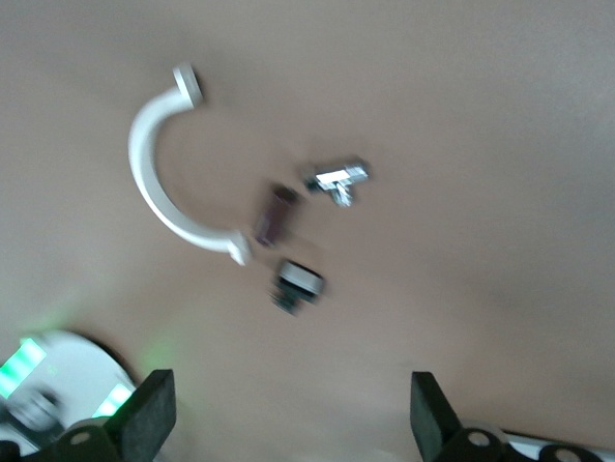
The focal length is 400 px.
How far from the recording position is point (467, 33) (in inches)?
12.31

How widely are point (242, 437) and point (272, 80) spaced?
55.6 cm

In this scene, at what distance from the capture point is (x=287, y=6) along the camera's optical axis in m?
0.33

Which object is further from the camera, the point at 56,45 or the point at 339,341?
the point at 339,341

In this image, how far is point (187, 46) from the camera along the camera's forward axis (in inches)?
14.34

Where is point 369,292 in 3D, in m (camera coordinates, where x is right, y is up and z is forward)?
(0.070, -0.070, 0.454)

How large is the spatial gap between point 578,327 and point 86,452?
1.563ft

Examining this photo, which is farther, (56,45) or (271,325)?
(271,325)

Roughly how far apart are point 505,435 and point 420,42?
492 mm

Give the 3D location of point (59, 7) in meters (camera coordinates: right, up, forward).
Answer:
(-0.225, 0.202, 0.373)

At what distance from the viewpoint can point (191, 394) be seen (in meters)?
0.62

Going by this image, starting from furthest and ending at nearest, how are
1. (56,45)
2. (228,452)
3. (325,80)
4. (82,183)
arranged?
(228,452) > (82,183) > (56,45) > (325,80)

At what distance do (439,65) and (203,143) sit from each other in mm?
232

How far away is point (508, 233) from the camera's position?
0.39 m

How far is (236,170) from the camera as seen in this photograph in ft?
1.36

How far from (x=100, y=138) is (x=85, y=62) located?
0.07 meters

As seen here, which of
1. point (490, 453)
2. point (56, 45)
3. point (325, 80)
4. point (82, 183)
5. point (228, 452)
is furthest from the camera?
point (228, 452)

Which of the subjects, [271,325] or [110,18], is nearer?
[110,18]

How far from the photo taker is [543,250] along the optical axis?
386 millimetres

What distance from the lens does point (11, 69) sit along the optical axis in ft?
1.36

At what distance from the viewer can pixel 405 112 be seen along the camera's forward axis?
351 millimetres

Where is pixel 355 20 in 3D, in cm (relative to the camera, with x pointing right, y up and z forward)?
(3.9, 17.0, 32.5)

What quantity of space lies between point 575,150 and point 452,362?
275mm
